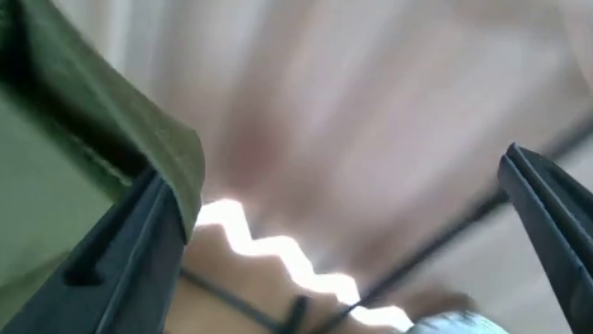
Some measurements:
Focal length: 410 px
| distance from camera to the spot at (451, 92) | 68 cm |
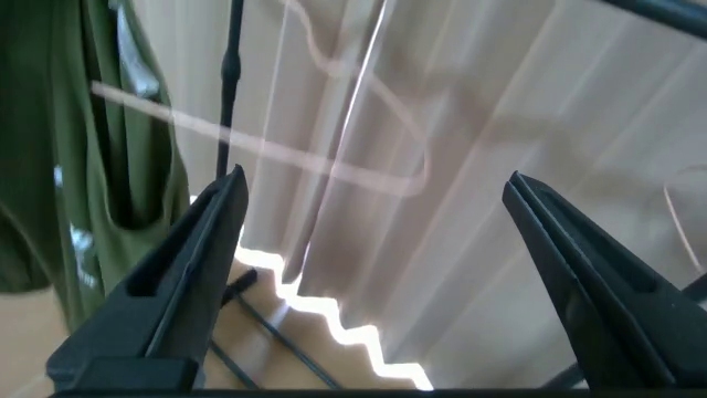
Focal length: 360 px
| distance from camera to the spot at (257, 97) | 91 cm |
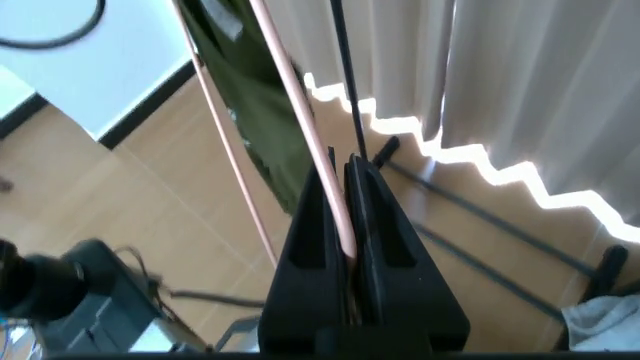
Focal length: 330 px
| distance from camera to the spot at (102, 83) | 150 cm |
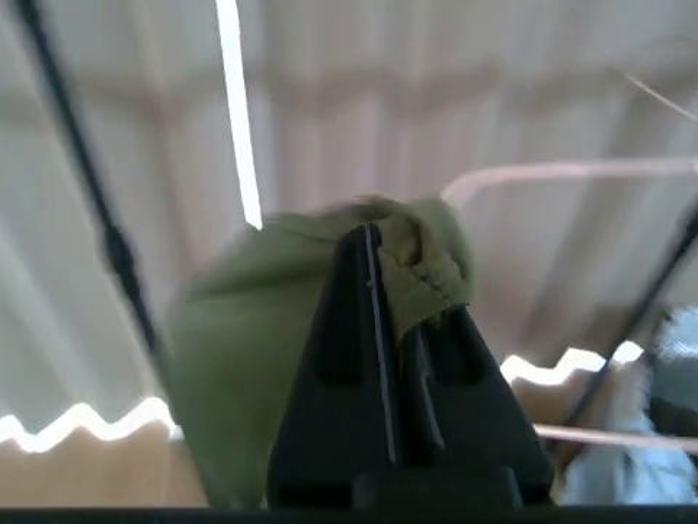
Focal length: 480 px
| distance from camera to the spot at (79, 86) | 62 cm |
